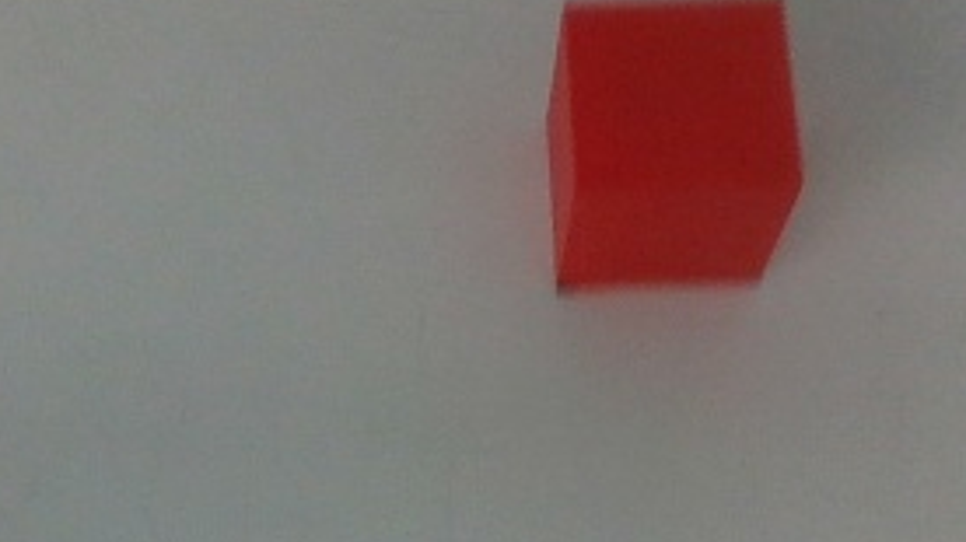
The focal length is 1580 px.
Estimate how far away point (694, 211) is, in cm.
35.8
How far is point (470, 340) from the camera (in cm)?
38.9
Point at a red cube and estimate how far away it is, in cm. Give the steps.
Position in the image: (677, 166)
Edges: (669, 1), (679, 281)
Size in pixels = √((679 - 669)² + (281 - 1)²) = 280 px
True size ≈ 6.6 cm
Distance = focal length · true size / size in pixels = 1580 · 6.6 / 280 = 37.2 cm
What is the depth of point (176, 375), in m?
0.388
